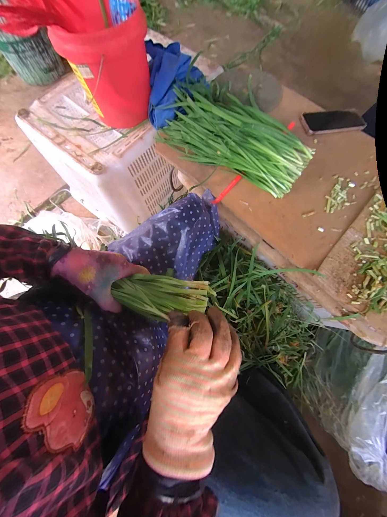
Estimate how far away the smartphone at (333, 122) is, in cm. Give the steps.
Opposite edges: (302, 124), (363, 119)
Physical size parallel to the image plane ≈ 17.0 cm
Size in pixels = √((363 − 302)² + (124 − 119)²) = 61 px
Focal length ≈ 180 px
Depth = focal length × physical size / size in pixels = 180 × 17.0 / 61 = 50.2 cm
